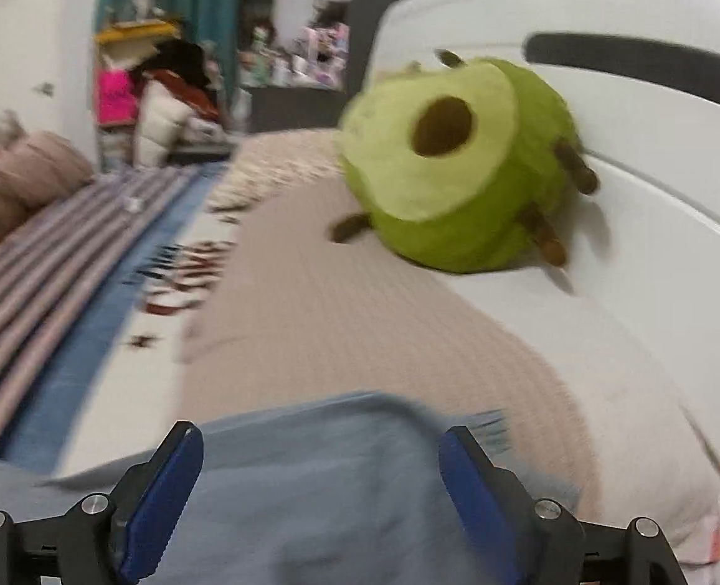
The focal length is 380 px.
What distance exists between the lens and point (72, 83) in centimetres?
202.6

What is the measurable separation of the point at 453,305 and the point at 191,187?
85.0cm

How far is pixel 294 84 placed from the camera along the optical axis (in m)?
1.26

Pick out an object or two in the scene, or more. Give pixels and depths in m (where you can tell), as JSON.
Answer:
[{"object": "beige pillow", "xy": [327, 328], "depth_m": 0.308}, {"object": "pants", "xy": [327, 528], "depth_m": 0.143}, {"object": "white headboard", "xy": [669, 185]}, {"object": "avocado plush", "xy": [458, 167], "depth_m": 0.383}]

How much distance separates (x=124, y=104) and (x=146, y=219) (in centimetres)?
209.5

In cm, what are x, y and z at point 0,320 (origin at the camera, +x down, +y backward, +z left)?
(2.5, -37.4, 51.9)

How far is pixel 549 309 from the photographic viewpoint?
12.73 inches

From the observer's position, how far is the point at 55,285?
0.47m

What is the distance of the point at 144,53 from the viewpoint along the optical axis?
2.03 meters

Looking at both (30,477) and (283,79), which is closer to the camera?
(30,477)

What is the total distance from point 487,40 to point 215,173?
2.717 feet

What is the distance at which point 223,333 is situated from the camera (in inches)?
12.43

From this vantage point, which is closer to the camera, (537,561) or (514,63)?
(537,561)

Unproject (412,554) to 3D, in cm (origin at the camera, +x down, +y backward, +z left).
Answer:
(10.5, -12.8, -2.4)

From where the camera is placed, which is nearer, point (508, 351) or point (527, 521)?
point (527, 521)

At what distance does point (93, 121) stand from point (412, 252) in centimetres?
284.1

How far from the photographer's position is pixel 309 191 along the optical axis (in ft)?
1.90

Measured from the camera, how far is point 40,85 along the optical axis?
1.93 m
